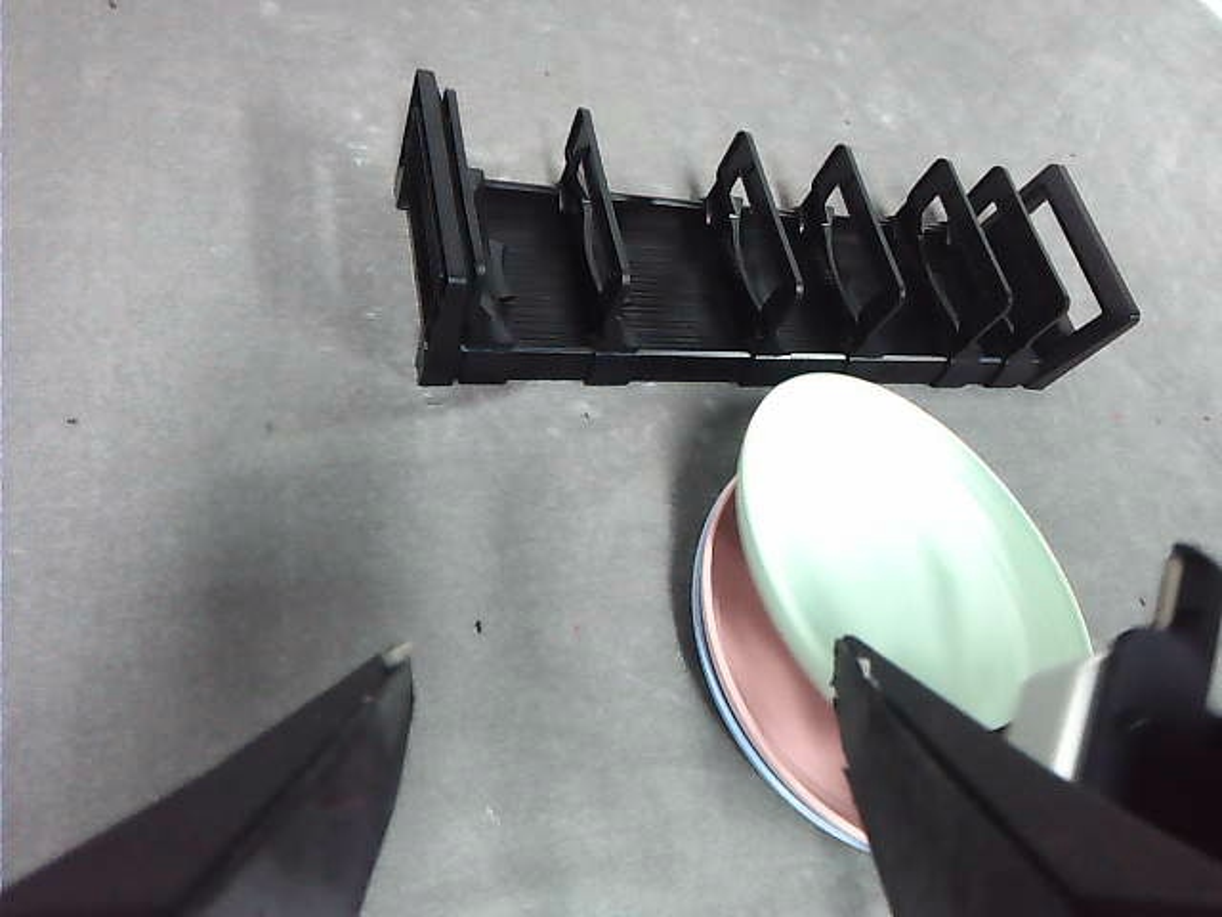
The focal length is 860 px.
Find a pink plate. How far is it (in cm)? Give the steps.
Location: (755, 660)
Edge pixels: (708, 540), (831, 822)
Span in pixels = sqrt((831 - 708)**2 + (822 - 540)**2) = 308 px
Physical span ~ 12.6 cm
Distance from the camera = focal length * physical span / span in pixels = 860 * 12.6 / 308 = 35.2 cm
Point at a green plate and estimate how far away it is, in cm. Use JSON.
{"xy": [888, 537], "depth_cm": 40.9}
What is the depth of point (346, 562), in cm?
35.6
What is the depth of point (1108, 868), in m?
0.070
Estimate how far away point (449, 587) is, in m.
0.366
